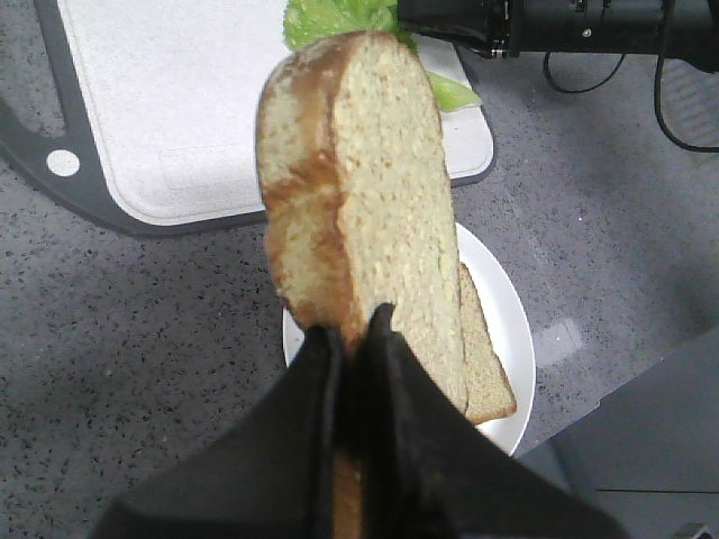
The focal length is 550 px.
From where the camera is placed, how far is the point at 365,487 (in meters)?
0.11

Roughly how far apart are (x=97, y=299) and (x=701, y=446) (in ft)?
3.94

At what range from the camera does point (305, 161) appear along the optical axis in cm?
11.2

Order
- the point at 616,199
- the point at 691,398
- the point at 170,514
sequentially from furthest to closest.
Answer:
the point at 691,398 → the point at 616,199 → the point at 170,514

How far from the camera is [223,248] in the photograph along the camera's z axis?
32.5cm

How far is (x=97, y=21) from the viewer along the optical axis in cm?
33.2

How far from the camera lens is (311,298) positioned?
116mm

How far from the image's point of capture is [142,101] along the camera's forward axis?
1.075 ft

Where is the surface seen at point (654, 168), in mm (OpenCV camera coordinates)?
(306, -79, 579)

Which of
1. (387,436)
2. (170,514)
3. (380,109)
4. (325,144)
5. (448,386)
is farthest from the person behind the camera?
(448,386)

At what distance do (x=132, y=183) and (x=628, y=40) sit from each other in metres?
0.34

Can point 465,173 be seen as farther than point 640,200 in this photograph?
No

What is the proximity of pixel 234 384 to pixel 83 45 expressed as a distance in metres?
0.21

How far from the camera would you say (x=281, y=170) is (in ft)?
0.38

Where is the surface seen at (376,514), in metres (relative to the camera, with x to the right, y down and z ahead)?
(0.003, 0.044, 0.090)

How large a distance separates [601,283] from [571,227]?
0.05 meters

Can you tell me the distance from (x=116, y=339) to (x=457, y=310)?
187 millimetres

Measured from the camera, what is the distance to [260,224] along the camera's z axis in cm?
34.2

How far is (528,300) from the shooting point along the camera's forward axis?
0.43 meters

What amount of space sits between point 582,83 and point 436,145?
1.557ft

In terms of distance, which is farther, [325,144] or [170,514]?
[325,144]

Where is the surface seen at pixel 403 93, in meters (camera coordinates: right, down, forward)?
(0.011, -0.040, 0.146)

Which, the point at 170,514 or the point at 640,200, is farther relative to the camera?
the point at 640,200
